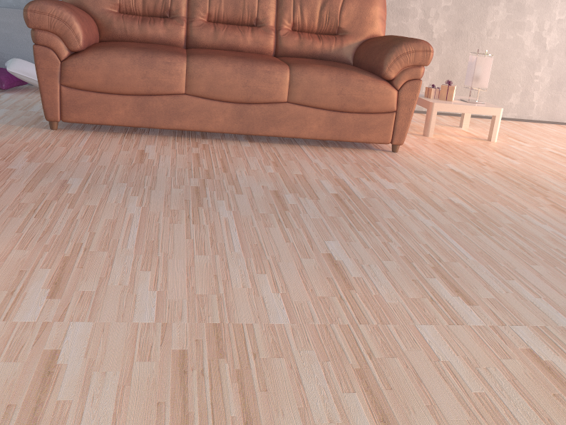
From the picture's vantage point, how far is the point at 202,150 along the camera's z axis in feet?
10.8

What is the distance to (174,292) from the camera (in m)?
1.68

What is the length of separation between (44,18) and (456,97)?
116 inches

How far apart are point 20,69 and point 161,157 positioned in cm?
193

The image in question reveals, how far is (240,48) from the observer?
3.95 meters

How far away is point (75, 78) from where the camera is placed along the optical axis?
3.30m

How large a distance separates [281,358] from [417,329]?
40 centimetres

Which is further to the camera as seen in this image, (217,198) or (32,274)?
(217,198)

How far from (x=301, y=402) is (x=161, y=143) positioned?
2.32 meters

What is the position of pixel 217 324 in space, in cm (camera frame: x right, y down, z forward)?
(-16, 27, 153)

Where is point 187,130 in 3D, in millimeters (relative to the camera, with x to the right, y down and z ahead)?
(-526, -452, 3494)

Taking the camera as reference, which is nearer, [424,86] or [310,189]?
[310,189]

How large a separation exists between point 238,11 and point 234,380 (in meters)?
3.14

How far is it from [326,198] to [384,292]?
91 cm

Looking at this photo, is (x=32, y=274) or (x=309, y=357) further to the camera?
(x=32, y=274)

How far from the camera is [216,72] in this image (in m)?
3.40

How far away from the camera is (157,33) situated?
12.6 ft

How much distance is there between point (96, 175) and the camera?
267cm

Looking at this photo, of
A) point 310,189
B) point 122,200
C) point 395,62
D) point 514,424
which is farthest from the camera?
point 395,62

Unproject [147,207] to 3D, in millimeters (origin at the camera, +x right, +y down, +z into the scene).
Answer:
(-497, -19, 2332)

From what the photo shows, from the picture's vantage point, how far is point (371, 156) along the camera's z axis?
3.57 metres

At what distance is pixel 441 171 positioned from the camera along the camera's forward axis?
3379mm

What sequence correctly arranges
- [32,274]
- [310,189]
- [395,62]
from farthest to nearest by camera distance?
1. [395,62]
2. [310,189]
3. [32,274]
